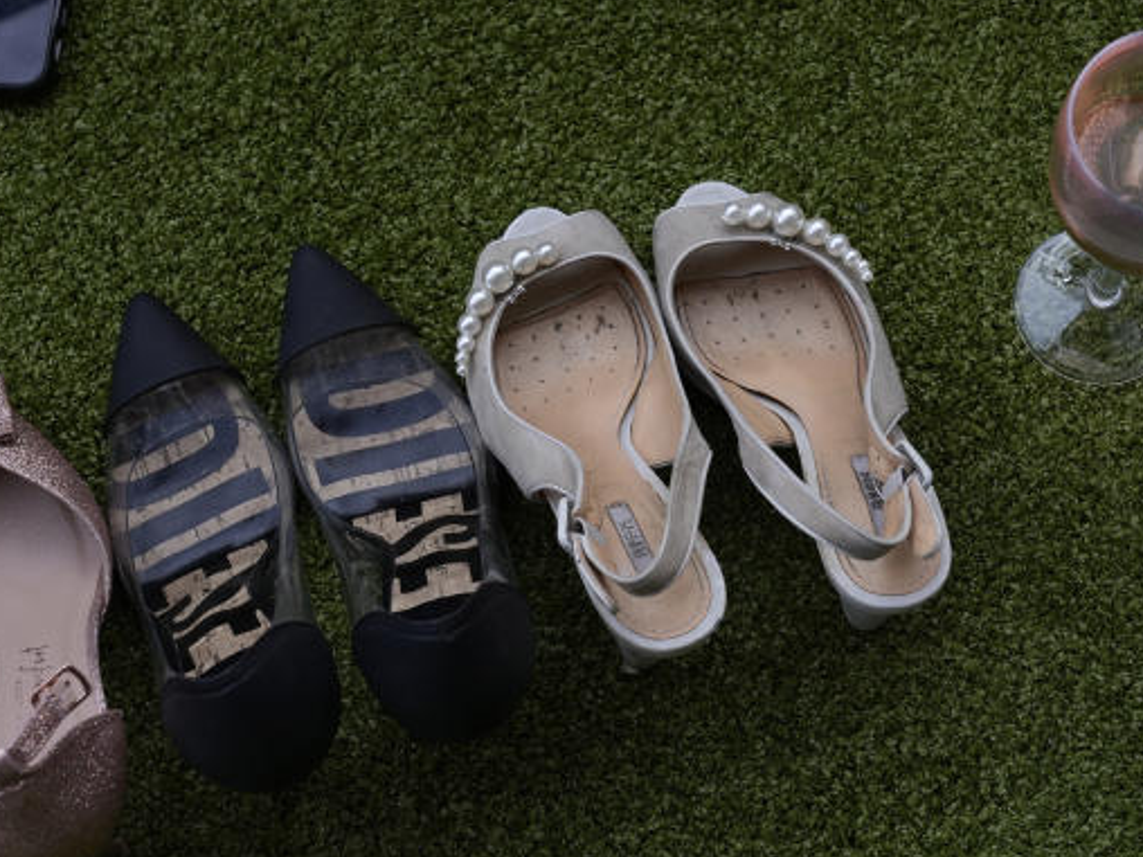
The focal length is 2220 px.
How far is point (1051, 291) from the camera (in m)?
1.042
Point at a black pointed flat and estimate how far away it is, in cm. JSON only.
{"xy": [401, 507], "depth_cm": 99.6}
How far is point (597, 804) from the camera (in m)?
0.995
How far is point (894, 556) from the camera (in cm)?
97.4
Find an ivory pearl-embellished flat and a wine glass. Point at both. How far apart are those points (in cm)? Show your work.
Ivory pearl-embellished flat: pixel (595, 424), depth ≈ 100.6 cm
Wine glass: pixel (1141, 199), depth ≈ 92.2 cm
Gap across the image ≈ 24.8 cm
Depth gap = 100.6 - 92.2 = 8.4 cm
Total distance = √(gap across the image² + depth gap²) = √(24.8² + 8.4²) = 26.2 cm
